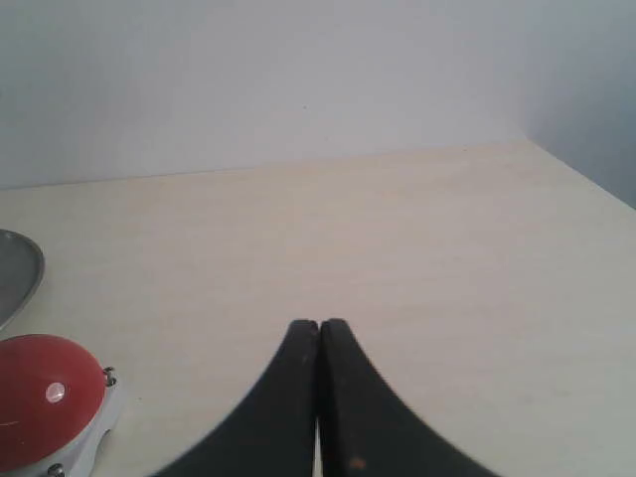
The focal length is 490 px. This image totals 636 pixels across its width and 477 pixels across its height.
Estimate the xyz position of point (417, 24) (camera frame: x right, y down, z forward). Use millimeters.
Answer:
(127, -242, 615)

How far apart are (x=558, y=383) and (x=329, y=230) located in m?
0.27

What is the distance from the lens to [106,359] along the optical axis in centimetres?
38.7

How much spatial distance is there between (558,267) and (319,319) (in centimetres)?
24.2

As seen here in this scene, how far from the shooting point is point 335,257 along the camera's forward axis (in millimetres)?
498

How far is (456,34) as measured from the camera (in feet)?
2.07

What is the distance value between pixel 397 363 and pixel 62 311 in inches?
11.55

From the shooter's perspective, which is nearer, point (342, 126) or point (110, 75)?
point (110, 75)

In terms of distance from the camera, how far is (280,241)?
1.733 ft

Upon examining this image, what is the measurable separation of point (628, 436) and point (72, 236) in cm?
53.7

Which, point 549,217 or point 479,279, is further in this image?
point 549,217

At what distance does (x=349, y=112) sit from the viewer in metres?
0.67

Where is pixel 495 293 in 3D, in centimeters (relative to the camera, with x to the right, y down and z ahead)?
(16.2, 6.8, 44.5)

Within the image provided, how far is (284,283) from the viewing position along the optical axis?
0.47m

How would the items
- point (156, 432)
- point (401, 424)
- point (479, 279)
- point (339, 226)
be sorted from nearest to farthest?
point (401, 424)
point (156, 432)
point (479, 279)
point (339, 226)

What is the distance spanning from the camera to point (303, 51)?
24.16 inches

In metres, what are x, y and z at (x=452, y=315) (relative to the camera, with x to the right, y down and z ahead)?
(0.117, 0.083, 0.421)

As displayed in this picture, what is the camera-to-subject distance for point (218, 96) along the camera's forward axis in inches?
24.83

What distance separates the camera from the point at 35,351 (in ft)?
1.01

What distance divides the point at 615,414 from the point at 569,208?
11.86 inches

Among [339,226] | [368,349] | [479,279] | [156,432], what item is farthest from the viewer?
[339,226]

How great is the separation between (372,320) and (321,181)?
0.28m

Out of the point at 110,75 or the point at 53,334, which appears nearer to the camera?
the point at 53,334
